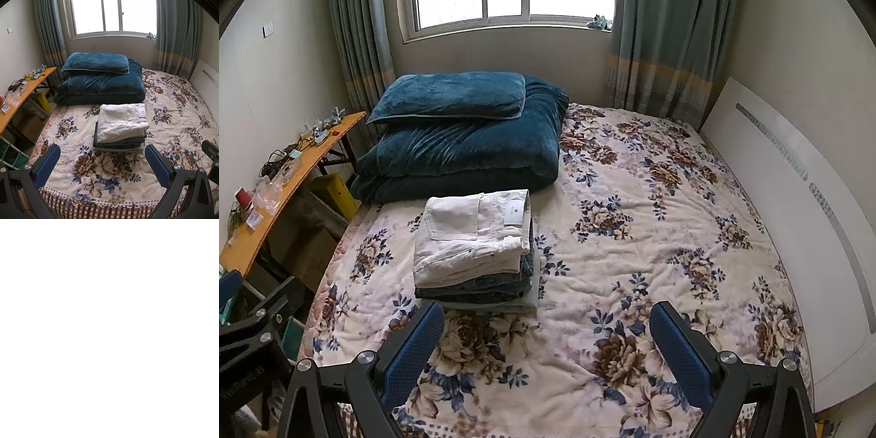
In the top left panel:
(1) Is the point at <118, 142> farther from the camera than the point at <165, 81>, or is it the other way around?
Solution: The point at <165, 81>.
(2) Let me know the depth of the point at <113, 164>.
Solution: About 56.7 cm.
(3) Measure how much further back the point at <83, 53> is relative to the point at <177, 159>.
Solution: About 52.3 cm.
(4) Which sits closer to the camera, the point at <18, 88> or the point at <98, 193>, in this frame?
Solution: The point at <98, 193>.
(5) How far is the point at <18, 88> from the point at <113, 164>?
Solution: About 136.1 cm.
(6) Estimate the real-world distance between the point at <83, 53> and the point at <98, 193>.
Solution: About 133.9 cm.
